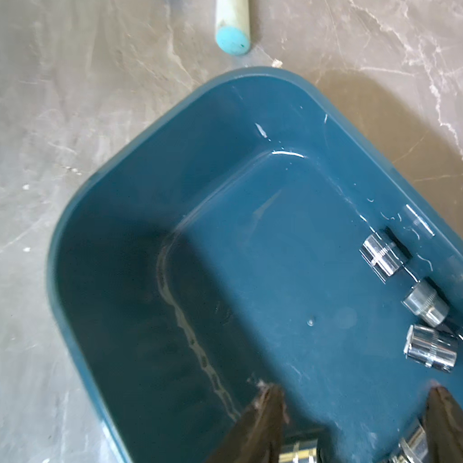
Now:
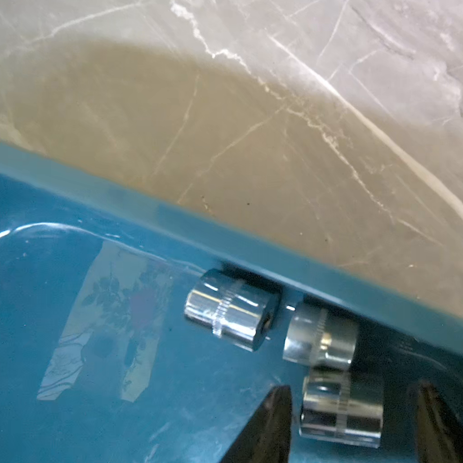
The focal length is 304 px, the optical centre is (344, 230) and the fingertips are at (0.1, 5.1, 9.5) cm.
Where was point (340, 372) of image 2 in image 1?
[431, 328]
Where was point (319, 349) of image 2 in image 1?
[425, 309]
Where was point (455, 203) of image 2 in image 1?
out of view
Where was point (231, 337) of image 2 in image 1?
[378, 269]
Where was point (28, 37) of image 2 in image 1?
[347, 65]
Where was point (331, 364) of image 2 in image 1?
[428, 321]
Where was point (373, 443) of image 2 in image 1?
[447, 368]
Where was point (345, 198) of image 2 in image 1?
out of view
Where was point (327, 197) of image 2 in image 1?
out of view
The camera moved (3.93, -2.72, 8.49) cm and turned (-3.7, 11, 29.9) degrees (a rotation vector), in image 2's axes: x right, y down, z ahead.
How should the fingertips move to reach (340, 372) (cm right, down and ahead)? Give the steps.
Same point in image 1: (431, 328)
Lens distortion: small
Corrected for the turn = (431, 328) rotated by (3.7, -11, -29.9) degrees = (402, 265)
Disparity in y = 265 - 372 = -107 px
Pixels from centre = 265 - 230 = 35 px
Depth = (focal length * move down - pixels from centre * move ahead) / disparity = (304 * (-2.72) - 35 * 8.49) / (-107) = (-826.88 - 297.15) / (-107) = -1124.03 / (-107) = 10.5 cm
Right of the camera ~ -0.2 cm
Down from the camera ~ 4.6 cm
From the fingertips = (right, down, depth) - fingertips = (-0.2, 4.6, 10.5) - (0.1, 5.1, 9.5) = (-0.3, -0.5, 1.0) cm
Between the fingers? maybe
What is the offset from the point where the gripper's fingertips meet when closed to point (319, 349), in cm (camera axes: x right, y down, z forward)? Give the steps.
Same point in image 1: (425, 309)
Lens distortion: small
Corrected for the turn = (425, 309) rotated by (3.7, -11, -29.9) degrees = (389, 253)
Disparity in y = 253 - 349 = -96 px
Pixels from centre = 253 - 230 = 23 px
Depth = (focal length * move down - pixels from centre * move ahead) / disparity = (304 * (-2.72) - 23 * 8.49) / (-96) = (-826.88 - 195.27) / (-96) = -1022.15 / (-96) = 10.6 cm
Right of the camera ~ -0.9 cm
Down from the camera ~ 3.9 cm
From the fingertips = (right, down, depth) - fingertips = (-0.9, 3.9, 10.6) - (0.1, 5.1, 9.5) = (-1.0, -1.2, 1.1) cm
Between the fingers? maybe
